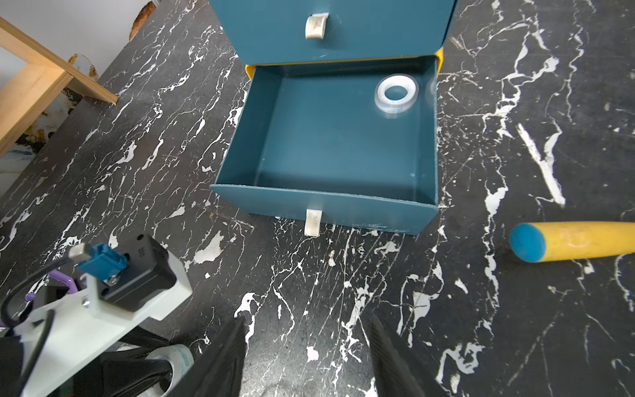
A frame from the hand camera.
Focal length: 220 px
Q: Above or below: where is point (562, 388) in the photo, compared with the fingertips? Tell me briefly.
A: Point (562, 388) appears below the fingertips in the photo.
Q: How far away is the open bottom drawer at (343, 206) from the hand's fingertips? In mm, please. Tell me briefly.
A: approx 98 mm
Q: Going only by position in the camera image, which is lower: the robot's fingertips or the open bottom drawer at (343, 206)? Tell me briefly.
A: In the camera image, the robot's fingertips appear lower than the open bottom drawer at (343, 206).
